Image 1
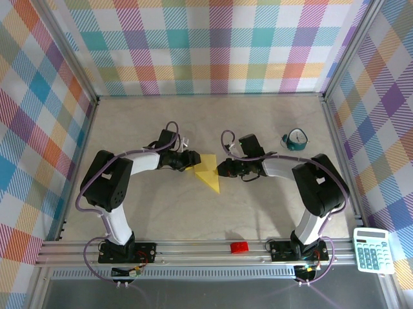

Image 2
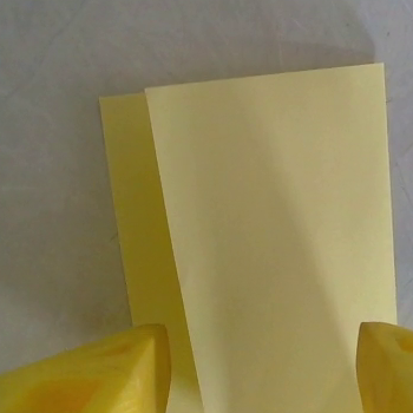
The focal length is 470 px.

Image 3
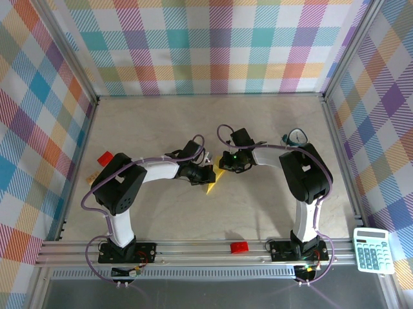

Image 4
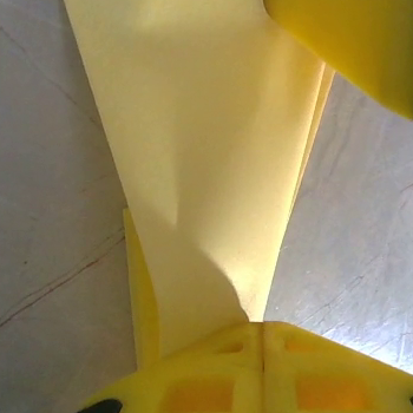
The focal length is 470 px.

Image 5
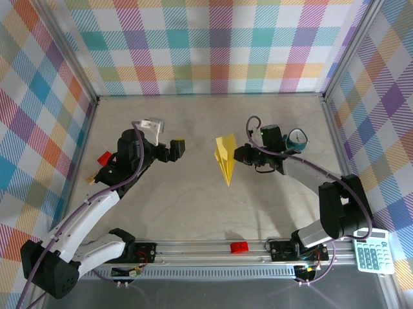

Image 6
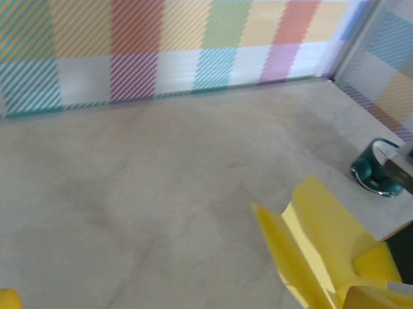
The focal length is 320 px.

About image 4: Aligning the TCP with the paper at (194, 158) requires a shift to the left.
